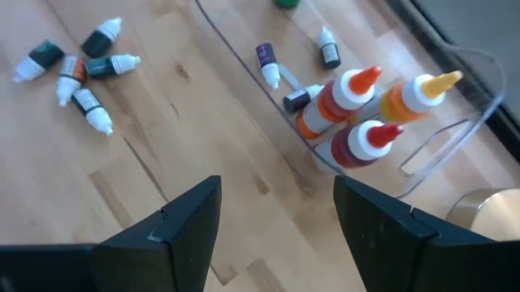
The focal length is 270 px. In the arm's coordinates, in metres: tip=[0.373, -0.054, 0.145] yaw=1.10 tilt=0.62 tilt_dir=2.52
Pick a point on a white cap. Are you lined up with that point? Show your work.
White cap: pixel (125, 62)
Going straight down, the gripper lands at: (252, 203)
Gap right in the image ≈ -0.127 m
Gap up in the image ≈ 0.132 m
Image right, in the arm's axes = (cos(yaw), sin(yaw)) = (cos(1.10), sin(1.10)) = (0.454, 0.891)
Image up, in the arm's axes = (-sin(yaw), cos(yaw)) = (-0.891, 0.454)
Move = gap right * image right + gap up * image up = -0.127 * (0.454, 0.891) + 0.132 * (-0.891, 0.454) = (-0.175, -0.053) m
New position = tip + move = (0.373, -0.054) + (-0.175, -0.053) = (0.198, -0.107) m
Length of the move = sqrt((-0.175)^2 + (-0.053)^2) = 0.183 m
Lined up (within 0.02 m)? 0.183 >= 0.02, so no
